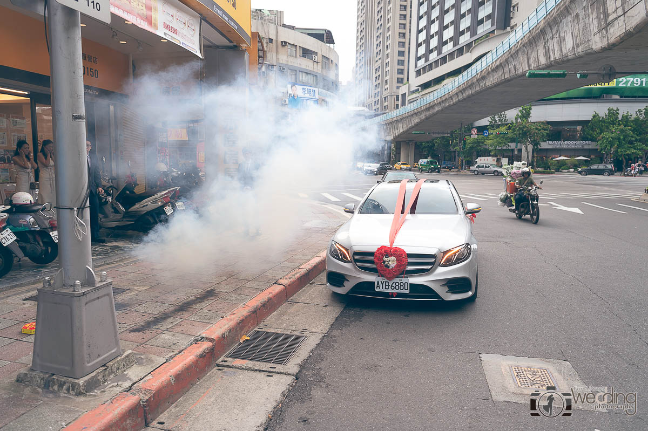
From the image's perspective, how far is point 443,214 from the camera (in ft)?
19.0

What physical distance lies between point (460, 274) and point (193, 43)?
6477 mm

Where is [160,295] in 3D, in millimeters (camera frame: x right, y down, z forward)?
(-1787, 880, 4840)

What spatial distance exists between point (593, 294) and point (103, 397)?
5342 millimetres

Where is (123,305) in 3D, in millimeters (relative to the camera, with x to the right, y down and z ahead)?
(-2028, 909, 4484)

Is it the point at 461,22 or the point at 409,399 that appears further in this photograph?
the point at 461,22

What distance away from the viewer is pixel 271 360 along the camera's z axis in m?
3.63

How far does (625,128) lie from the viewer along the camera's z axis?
48469mm

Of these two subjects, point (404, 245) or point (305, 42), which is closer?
point (404, 245)

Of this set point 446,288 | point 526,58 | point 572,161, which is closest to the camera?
point 446,288

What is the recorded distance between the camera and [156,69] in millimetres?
10672

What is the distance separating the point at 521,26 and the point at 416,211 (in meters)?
22.2

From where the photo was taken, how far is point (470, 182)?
32.1 metres

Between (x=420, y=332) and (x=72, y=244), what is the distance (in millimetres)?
3026

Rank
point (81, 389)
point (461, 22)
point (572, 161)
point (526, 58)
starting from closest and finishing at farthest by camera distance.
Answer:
point (81, 389), point (526, 58), point (572, 161), point (461, 22)

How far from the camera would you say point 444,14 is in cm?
7212

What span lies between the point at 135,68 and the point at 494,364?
1050 cm

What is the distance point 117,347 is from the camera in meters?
3.10

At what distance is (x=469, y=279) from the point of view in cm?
469

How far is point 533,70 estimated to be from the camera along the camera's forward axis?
2234cm

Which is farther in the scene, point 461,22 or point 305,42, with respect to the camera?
point 461,22

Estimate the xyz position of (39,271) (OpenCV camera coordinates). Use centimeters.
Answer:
(-374, 73, 580)

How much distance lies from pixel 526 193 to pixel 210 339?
34.3 ft
